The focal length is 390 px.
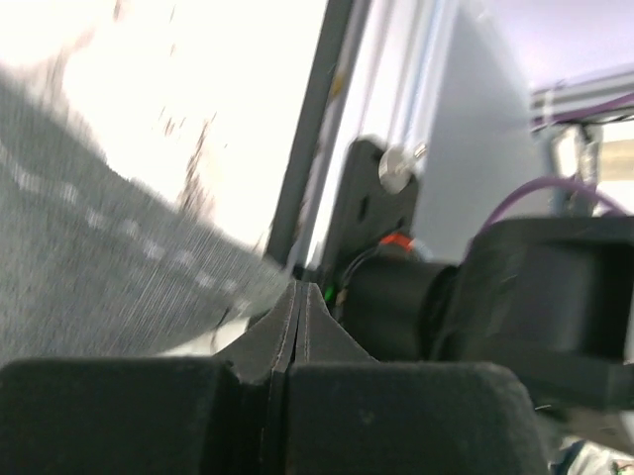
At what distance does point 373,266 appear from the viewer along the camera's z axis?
0.222 m

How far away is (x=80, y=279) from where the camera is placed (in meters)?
0.137

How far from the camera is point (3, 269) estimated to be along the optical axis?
123 mm

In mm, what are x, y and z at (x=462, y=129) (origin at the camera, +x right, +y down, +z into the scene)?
(124, -99, 337)

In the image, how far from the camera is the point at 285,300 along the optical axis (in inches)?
4.78

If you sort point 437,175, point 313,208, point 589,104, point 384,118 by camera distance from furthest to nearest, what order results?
point 589,104, point 437,175, point 384,118, point 313,208

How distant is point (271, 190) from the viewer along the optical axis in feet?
0.654

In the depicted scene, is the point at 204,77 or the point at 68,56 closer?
the point at 68,56

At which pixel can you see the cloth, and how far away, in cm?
[90, 268], 14.0 cm

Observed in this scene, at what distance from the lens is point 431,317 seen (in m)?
0.186

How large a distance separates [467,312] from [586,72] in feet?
1.337

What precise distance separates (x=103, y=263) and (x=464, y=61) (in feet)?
1.059

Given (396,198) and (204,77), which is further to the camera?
(396,198)

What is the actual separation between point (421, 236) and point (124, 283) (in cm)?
21.9

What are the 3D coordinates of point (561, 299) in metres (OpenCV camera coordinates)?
(0.080, 0.019, 0.128)

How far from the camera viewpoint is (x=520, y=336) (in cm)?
12.9

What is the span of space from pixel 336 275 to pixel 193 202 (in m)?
0.094

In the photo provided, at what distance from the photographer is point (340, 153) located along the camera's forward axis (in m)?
0.237
